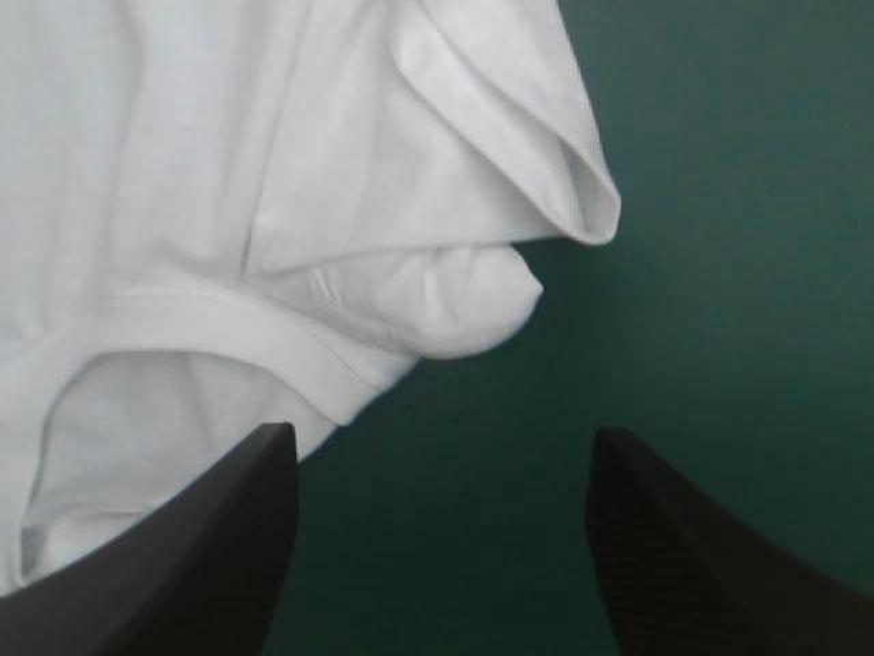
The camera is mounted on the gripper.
Question: Camera distance of the T-shirt at (451,299)?
A) 0.477 m B) 0.236 m
Answer: B)

Question: Side offset from my fingertips to the T-shirt at (451,299)?
Answer: 0.004 m right

